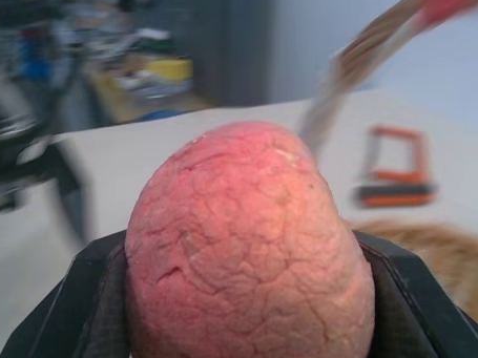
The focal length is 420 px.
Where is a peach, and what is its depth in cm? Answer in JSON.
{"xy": [247, 268], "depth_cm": 6.5}
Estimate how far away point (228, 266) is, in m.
0.066
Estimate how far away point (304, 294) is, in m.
0.065
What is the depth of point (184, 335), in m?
0.068
